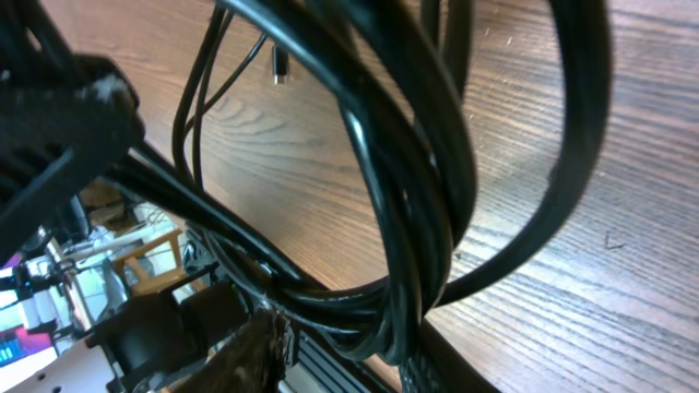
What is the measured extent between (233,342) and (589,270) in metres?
0.190

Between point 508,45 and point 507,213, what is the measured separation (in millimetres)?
92

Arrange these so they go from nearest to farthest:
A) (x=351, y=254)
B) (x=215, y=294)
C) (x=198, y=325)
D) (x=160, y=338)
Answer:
(x=351, y=254)
(x=160, y=338)
(x=198, y=325)
(x=215, y=294)

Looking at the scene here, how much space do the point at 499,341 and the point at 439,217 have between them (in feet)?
0.706

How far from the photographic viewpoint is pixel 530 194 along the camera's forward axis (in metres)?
0.195

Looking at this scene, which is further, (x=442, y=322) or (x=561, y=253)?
(x=442, y=322)

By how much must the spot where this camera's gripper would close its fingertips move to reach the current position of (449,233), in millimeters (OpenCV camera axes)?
(19, -28, -29)

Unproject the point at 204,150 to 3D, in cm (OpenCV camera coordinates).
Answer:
(-17.7, -5.6, 44.2)

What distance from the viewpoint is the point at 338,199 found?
0.993ft

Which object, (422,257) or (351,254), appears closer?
(422,257)

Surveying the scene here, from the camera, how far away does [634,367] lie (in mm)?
185

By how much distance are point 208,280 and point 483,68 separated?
41.4cm

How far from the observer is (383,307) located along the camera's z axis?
7.5 centimetres

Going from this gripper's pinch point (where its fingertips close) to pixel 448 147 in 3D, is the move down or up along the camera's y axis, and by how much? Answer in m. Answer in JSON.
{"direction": "up", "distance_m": 0.043}

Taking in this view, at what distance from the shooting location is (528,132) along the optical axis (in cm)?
18.6

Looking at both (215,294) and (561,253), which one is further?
(215,294)

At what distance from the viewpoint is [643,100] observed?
0.152m

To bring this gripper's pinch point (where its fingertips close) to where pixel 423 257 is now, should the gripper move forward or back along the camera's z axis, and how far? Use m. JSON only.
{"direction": "back", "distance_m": 0.028}

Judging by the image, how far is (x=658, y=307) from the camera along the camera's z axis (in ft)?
0.558

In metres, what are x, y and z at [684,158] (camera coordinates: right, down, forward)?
(0.143, -0.015, 0.149)

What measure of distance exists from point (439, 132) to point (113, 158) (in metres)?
0.075

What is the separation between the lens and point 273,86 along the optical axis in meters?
0.316

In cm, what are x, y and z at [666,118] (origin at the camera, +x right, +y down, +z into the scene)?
(13.6, -3.2, 14.8)

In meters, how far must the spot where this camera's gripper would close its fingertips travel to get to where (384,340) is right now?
0.019

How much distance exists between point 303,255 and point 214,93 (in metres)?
0.201

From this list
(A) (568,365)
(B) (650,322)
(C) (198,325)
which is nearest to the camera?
(B) (650,322)

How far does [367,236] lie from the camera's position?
0.958 ft
